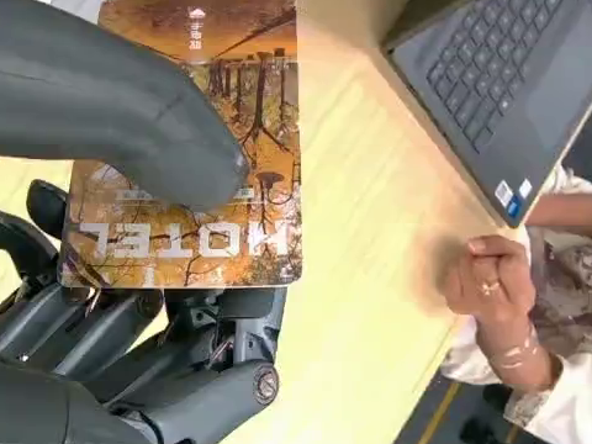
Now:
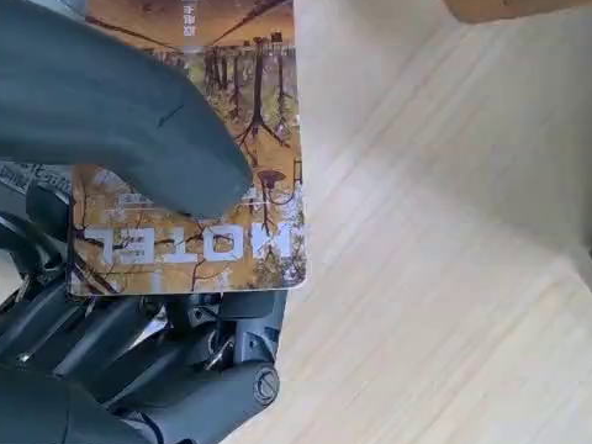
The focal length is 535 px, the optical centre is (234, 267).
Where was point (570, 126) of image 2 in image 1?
out of view
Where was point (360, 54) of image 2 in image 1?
out of view
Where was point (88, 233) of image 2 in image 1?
moved
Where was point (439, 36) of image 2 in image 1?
out of view
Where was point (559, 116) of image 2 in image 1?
out of view
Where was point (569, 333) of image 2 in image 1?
[375, 114]
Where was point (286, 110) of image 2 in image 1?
moved
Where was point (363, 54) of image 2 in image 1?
out of view
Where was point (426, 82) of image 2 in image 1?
out of view
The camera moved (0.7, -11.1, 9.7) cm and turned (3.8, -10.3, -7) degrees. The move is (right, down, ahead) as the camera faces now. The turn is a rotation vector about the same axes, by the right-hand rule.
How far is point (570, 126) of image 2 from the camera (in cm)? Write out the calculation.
Same point in image 1: out of view, so can't triangulate
Depth ≈ 25.7 cm
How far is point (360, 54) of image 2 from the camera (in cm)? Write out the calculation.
Same point in image 1: out of view, so can't triangulate
Depth ≈ 21.2 cm
